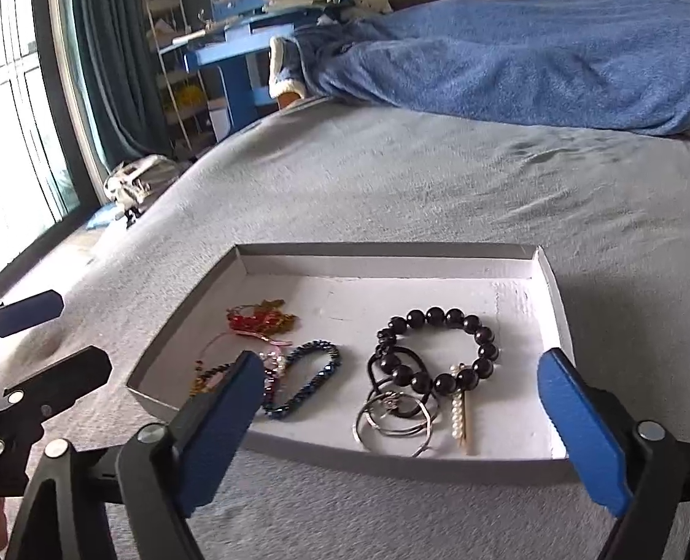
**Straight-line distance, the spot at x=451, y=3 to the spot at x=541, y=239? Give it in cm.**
99.4cm

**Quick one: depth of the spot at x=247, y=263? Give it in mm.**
378mm

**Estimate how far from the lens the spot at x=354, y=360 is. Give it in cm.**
27.1cm

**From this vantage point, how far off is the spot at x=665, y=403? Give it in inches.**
6.8in

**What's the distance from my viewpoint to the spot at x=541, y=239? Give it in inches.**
13.8in

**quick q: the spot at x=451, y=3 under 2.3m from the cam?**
yes

